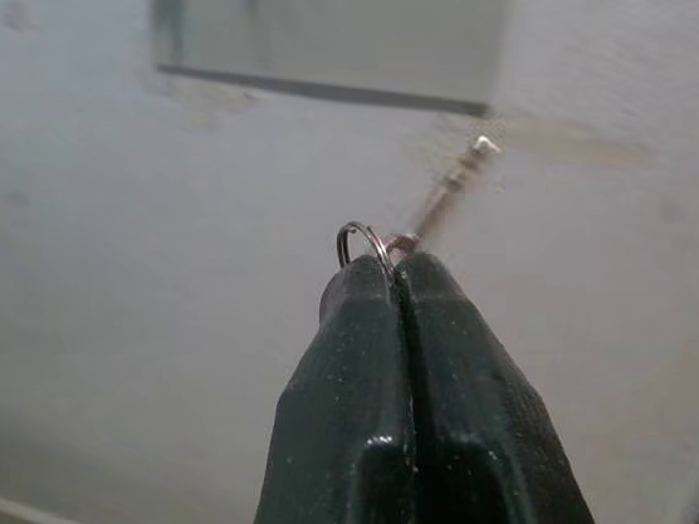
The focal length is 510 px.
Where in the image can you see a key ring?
[363, 241]

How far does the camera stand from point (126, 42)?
451 mm

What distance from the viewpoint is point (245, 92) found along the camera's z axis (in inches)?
17.32

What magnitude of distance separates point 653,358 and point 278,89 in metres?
0.40

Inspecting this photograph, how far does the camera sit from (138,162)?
505 millimetres

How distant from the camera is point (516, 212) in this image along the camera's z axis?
423mm

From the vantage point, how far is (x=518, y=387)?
65 millimetres

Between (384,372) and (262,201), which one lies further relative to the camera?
(262,201)

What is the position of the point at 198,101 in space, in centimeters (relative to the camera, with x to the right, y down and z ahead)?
(-13.8, -14.6, 45.6)

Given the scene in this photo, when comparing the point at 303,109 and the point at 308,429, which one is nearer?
the point at 308,429

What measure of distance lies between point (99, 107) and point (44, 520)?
28.96 inches

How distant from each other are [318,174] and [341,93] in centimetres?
7.4

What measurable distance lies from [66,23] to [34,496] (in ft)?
2.54

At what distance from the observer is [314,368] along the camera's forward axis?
6.6cm

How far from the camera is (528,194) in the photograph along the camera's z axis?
41.3 cm

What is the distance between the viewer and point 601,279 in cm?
43.0

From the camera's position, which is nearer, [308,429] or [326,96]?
[308,429]

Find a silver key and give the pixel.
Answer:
(450, 185)

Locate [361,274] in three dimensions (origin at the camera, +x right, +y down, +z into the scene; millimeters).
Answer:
(2, 2, 85)
